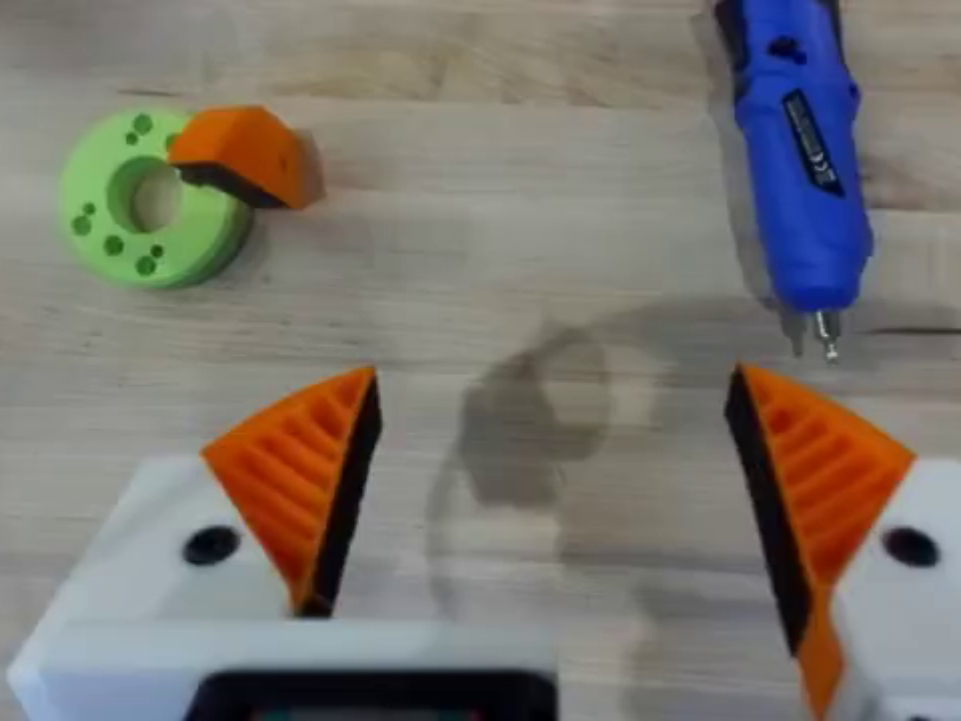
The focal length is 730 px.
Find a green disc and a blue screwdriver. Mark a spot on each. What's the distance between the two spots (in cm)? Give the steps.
Green disc: pixel (171, 257), depth ≈ 35.3 cm
Blue screwdriver: pixel (781, 33), depth ≈ 32.2 cm
Gap across the image ≈ 30.0 cm
Depth gap = 35.3 − 32.2 = 3.1 cm
Distance = √(gap across the image² + depth gap²) = √(30.0² + 3.1²) = 30.2 cm
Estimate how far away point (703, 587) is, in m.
0.356
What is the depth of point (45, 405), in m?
0.375
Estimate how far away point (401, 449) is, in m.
0.365
